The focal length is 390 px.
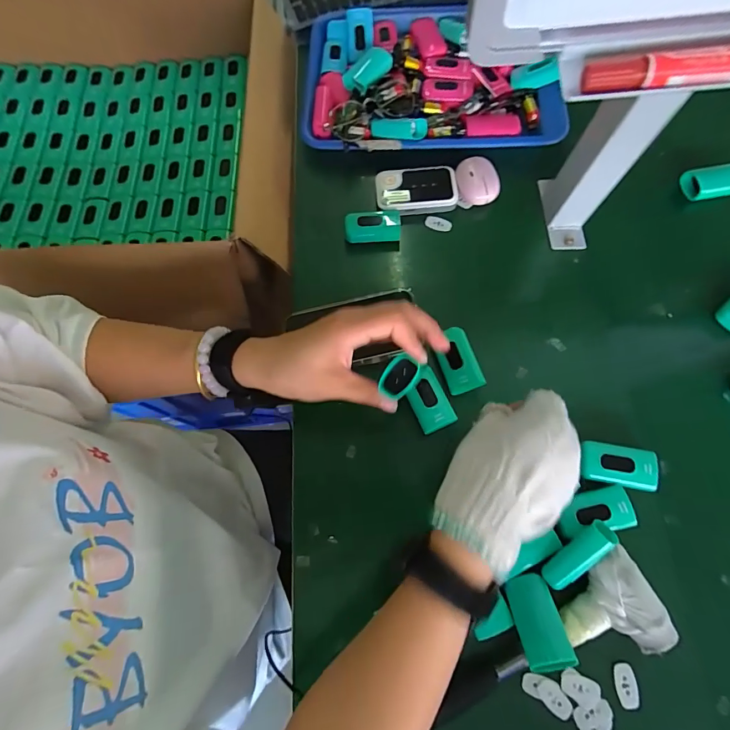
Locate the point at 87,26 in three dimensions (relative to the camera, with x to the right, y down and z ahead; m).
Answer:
(-0.417, -0.508, 0.590)

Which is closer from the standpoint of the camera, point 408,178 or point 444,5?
point 408,178

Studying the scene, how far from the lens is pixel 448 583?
24.0 centimetres

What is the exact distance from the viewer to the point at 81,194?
1.797 feet

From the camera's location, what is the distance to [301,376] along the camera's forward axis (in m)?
0.30

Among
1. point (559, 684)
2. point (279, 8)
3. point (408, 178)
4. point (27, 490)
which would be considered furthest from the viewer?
point (279, 8)

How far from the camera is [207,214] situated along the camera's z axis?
521 mm

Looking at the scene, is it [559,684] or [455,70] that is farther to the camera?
[455,70]

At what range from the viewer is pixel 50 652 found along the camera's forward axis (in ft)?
0.64

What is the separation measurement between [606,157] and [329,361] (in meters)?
0.33

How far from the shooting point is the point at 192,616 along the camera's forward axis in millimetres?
293

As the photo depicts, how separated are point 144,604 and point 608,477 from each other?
39.0 centimetres

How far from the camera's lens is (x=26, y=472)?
8.69 inches

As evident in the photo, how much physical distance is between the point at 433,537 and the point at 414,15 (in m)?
0.69

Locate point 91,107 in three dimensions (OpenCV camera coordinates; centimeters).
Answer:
(-41.4, -39.0, 59.4)

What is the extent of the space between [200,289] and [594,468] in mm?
440

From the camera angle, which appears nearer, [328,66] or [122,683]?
[122,683]

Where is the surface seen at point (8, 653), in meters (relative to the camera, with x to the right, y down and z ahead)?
(-0.162, 0.131, 0.178)

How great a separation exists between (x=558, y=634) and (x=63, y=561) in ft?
1.14

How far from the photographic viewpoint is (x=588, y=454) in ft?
1.23

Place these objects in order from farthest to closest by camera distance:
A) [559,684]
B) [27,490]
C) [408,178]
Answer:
[408,178] → [559,684] → [27,490]

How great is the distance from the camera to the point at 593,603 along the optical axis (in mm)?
330

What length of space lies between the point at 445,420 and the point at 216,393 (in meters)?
0.21
